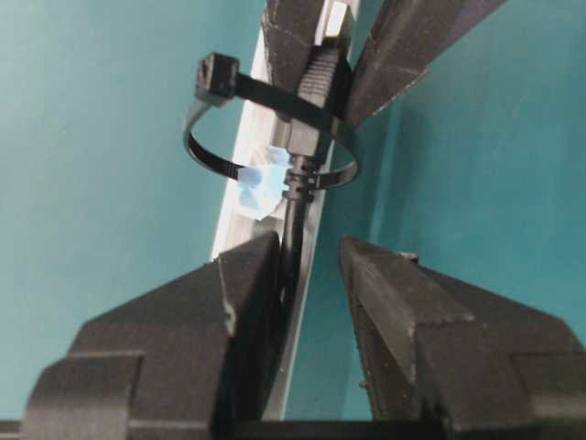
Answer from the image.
The point at (485, 100) has a depth from the camera of 21.7cm.
The point at (53, 161) and the point at (229, 37) are 7.4cm apart.
The distance from the point at (180, 205) to the point at (381, 159) is 7.1cm.
A string stretched from the point at (547, 249) to the point at (485, 100) would measure 5.8cm.
